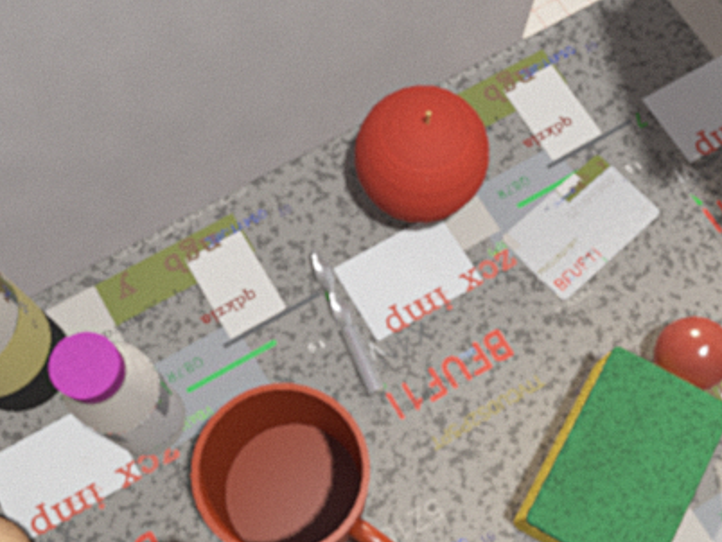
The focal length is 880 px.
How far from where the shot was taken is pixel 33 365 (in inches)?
17.86

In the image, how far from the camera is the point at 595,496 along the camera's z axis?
44.3 centimetres

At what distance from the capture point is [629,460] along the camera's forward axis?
0.45 m

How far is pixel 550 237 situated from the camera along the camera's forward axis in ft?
1.76

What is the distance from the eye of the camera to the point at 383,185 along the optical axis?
0.49 metres

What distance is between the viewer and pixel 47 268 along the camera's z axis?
1162 millimetres

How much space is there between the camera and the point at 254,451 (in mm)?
484

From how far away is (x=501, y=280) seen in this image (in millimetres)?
526

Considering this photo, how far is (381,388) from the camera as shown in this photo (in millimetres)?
492
